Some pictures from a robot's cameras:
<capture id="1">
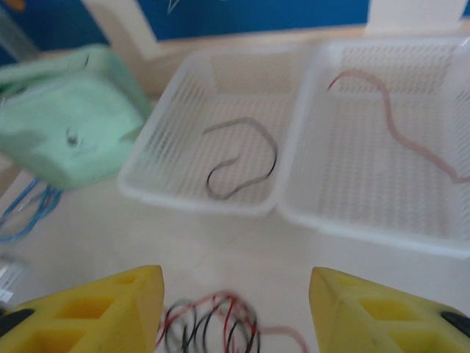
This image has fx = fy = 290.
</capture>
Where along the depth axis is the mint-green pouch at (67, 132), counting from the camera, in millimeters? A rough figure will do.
499 millimeters
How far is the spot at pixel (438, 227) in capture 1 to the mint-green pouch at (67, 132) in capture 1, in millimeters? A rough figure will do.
592 millimeters
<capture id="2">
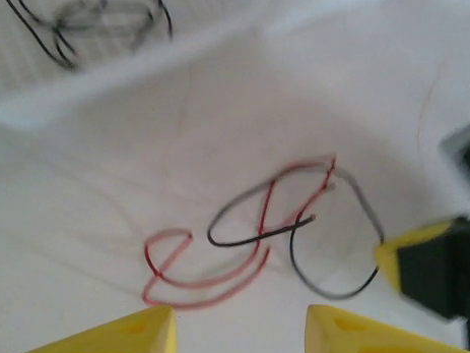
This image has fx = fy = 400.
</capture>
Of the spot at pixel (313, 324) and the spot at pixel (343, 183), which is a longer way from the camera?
The spot at pixel (343, 183)
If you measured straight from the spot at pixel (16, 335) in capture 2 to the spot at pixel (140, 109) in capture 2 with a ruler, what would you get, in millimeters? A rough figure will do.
211 millimeters
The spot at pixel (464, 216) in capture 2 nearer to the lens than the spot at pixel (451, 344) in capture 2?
Yep
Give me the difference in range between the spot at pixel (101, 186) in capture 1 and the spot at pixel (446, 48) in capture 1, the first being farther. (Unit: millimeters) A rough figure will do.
161 millimeters
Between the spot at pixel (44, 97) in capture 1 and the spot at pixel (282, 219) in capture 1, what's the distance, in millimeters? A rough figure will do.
411 millimeters
